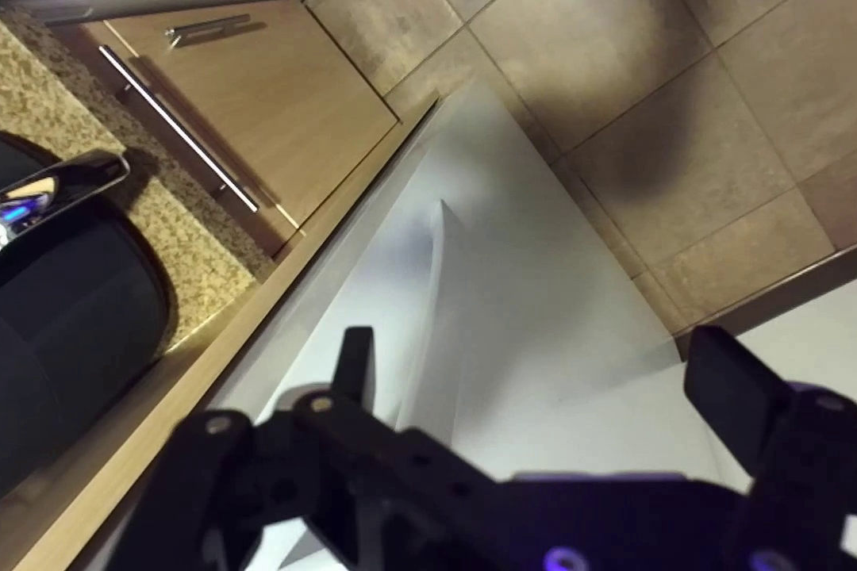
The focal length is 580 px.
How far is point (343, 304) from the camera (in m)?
0.368
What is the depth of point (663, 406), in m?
0.953
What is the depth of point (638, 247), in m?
1.220
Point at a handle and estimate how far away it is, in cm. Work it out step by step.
Pixel: (132, 80)
Edges: (99, 47), (254, 212)
Size in the image = sqrt((254 - 99)^2 + (212 - 47)^2) = 226 px
Real size ≈ 21.4 cm
Depth = focal length * real size / size in the image = 580 * 21.4 / 226 = 54.9 cm
